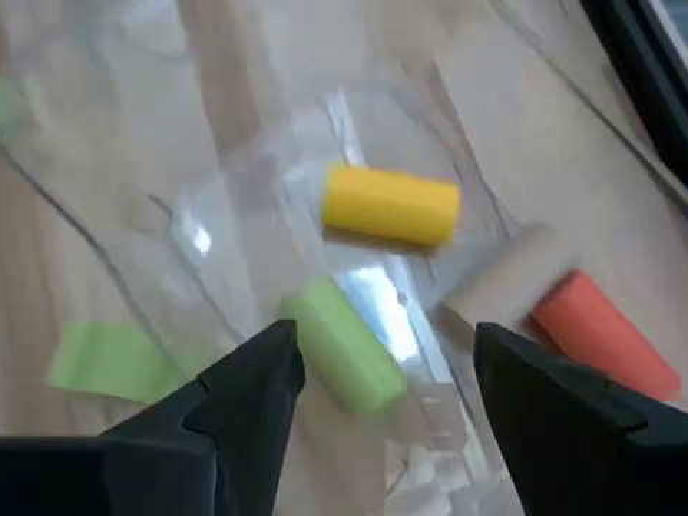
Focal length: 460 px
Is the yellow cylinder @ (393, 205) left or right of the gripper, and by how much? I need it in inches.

right 0.4

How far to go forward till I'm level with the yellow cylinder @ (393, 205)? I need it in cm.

10.7

